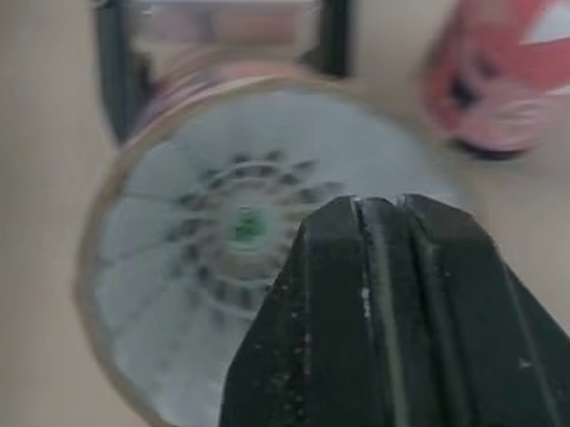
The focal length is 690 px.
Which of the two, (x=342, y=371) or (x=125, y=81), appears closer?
(x=342, y=371)

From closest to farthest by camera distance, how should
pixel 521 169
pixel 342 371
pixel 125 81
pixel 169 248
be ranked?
pixel 342 371 < pixel 169 248 < pixel 125 81 < pixel 521 169

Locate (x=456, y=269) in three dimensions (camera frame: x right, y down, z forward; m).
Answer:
(0.017, 0.006, 0.070)

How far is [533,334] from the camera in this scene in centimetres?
6.5

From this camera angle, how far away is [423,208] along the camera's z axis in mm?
82

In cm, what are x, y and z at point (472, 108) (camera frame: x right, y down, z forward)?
(7.7, -4.3, 27.7)

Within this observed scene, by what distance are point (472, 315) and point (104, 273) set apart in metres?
0.071

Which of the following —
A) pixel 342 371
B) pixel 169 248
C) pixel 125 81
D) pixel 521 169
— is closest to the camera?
pixel 342 371

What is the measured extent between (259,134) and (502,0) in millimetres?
155

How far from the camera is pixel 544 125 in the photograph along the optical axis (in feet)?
0.905

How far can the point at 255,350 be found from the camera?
68 mm

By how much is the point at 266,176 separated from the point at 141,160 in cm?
2.3

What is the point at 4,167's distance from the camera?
0.809 feet

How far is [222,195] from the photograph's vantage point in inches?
4.99

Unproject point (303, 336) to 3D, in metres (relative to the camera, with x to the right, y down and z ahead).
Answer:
(0.002, 0.011, 0.065)

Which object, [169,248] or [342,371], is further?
[169,248]

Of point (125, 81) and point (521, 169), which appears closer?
point (125, 81)

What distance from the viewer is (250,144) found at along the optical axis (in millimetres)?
122

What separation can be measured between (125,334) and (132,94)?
10.2 cm

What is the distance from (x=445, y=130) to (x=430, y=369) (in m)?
0.243

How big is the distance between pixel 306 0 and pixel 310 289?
8.3 cm

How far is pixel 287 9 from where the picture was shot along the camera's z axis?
139 mm

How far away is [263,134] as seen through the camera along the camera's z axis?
121 millimetres
